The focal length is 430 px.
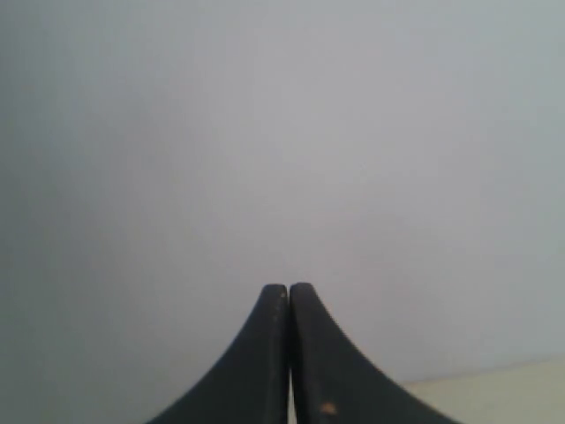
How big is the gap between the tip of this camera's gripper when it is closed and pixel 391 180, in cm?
50.6

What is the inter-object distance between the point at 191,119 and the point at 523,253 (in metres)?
0.493

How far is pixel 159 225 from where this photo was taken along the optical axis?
2.301ft

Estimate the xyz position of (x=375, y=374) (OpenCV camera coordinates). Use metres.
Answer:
(0.016, 0.031, 0.074)

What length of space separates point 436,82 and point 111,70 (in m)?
0.456

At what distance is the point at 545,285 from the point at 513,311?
5.5cm

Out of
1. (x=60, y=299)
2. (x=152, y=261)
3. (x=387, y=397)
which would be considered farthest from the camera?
(x=60, y=299)

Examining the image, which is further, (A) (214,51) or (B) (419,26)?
(A) (214,51)

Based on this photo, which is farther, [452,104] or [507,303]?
[507,303]

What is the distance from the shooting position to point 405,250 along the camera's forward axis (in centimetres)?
62.4

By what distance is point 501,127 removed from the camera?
1.795 ft

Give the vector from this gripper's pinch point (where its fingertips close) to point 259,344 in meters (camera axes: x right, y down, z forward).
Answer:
(-0.006, -0.004, -0.035)

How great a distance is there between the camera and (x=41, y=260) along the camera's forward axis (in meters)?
0.780

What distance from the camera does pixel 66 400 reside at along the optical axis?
867 mm

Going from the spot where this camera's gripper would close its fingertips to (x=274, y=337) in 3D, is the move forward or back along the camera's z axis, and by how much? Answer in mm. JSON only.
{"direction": "back", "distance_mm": 31}

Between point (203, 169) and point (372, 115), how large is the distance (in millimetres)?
260

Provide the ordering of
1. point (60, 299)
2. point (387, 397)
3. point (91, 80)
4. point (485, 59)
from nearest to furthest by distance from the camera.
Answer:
point (387, 397), point (485, 59), point (91, 80), point (60, 299)

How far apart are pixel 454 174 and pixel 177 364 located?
0.562 m

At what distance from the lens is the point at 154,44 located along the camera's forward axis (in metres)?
0.617

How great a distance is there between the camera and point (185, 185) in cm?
67.1

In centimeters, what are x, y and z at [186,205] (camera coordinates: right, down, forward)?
(-14.8, 1.7, 68.0)

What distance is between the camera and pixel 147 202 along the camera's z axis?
0.694 metres

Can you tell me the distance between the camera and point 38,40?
65.7cm

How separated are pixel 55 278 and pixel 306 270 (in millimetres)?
459

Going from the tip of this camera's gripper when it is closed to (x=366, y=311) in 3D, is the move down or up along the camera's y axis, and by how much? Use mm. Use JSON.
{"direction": "down", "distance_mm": 145}

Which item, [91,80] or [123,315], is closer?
[91,80]

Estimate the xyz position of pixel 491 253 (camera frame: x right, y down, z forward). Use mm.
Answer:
(285, 81, 595)
